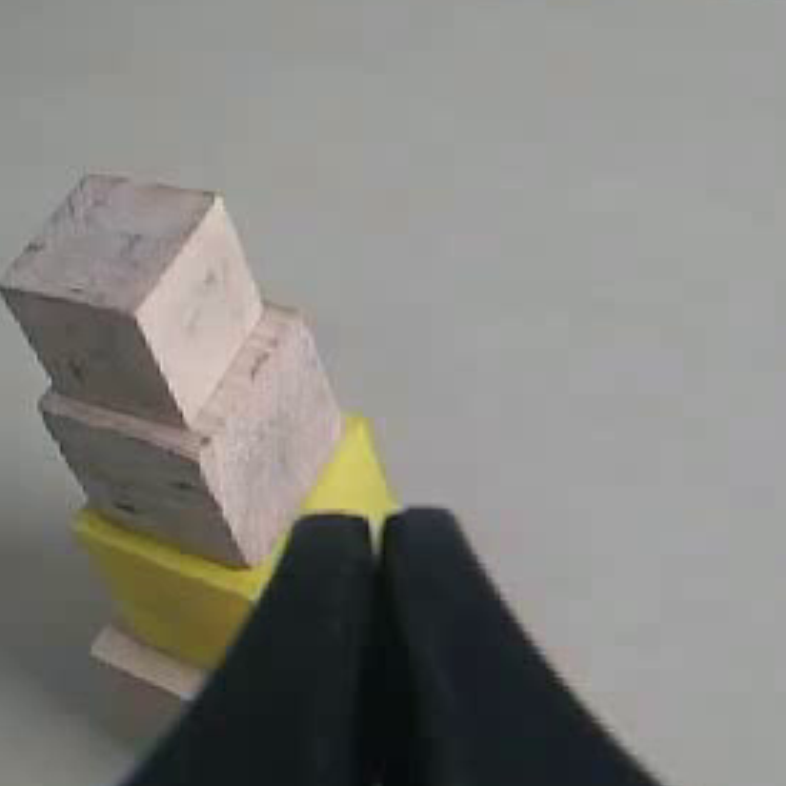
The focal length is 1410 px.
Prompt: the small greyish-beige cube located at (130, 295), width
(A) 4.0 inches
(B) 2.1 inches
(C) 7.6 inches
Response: (B) 2.1 inches

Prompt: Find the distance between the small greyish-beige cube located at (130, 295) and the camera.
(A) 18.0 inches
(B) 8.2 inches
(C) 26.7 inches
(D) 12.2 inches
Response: (D) 12.2 inches

